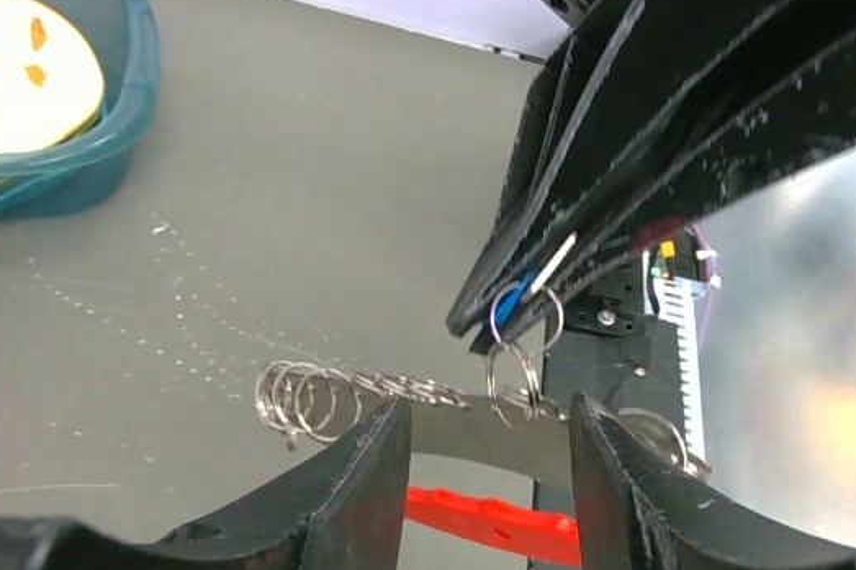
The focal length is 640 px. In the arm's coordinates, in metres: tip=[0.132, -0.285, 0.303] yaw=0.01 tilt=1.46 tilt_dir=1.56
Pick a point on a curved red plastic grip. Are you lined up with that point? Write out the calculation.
Curved red plastic grip: pixel (498, 524)
Spot straight below the gripper: (468, 458)
Error right in the image: about 0.019 m
Error up in the image: about -0.001 m
Image right, in the arm's axes = (cos(yaw), sin(yaw)) = (cos(0.01), sin(0.01)) = (1.000, 0.010)
Image up, in the arm's axes = (-sin(yaw), cos(yaw)) = (-0.010, 1.000)
Move = error right * image right + error up * image up = 0.019 * (1.000, 0.010) + (-0.001) * (-0.010, 1.000) = (0.019, -0.001) m
Target = tip + move = (0.132, -0.285) + (0.019, -0.001) = (0.151, -0.286) m
Distance to move = sqrt(0.019^2 + (-0.001)^2) = 0.019 m
Lined up (within 0.02 m)? 0.019 < 0.02, so yes
